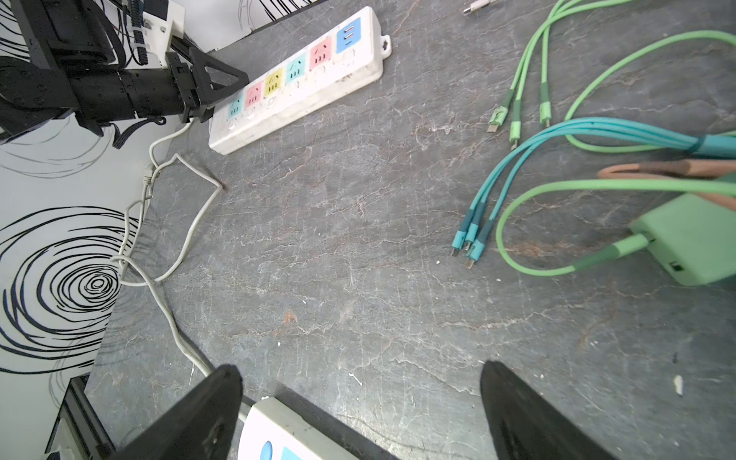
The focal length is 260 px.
the move, not forward, that aims the claw at the power strip located at [338, 64]? I need it in centimeters. Format: JSON Positive means right and up.
=> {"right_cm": -2.1, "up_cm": 11.2}
Camera distance of the power strip located at [338, 64]? I need it in centimeters. Format: JSON
=> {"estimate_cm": 30.6}
